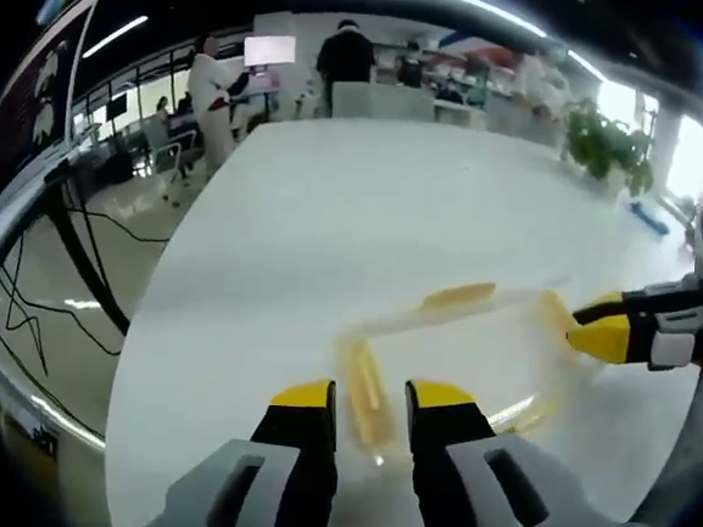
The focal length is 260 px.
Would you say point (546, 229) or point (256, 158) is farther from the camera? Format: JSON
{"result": "point (256, 158)"}
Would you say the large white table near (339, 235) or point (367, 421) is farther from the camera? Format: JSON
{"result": "large white table near (339, 235)"}
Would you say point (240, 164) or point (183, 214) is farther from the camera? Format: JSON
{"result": "point (183, 214)"}
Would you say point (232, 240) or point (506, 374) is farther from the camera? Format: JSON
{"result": "point (232, 240)"}
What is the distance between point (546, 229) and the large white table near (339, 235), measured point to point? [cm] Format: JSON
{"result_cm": 30}
